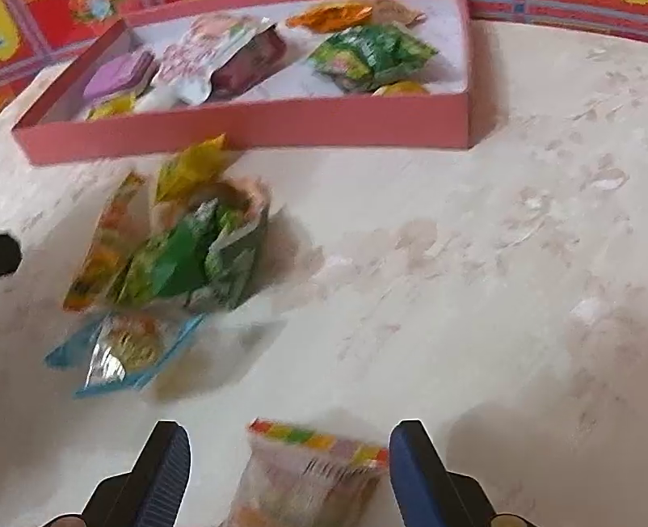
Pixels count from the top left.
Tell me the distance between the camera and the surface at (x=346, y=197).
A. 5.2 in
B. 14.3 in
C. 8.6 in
C

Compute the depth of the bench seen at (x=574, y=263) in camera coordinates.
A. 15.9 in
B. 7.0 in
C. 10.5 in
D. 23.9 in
B

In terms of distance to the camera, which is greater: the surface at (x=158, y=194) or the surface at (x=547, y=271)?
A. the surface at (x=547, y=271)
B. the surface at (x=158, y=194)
B

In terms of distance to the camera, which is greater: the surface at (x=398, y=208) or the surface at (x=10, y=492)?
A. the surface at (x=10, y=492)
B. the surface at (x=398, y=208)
B

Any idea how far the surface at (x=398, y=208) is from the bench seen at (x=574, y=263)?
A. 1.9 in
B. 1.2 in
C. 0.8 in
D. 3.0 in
D

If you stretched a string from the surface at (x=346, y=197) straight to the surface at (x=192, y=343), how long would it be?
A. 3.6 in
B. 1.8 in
A

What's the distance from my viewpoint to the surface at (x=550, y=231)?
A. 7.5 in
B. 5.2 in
A

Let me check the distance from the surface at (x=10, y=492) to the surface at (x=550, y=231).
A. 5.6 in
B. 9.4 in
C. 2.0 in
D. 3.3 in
B

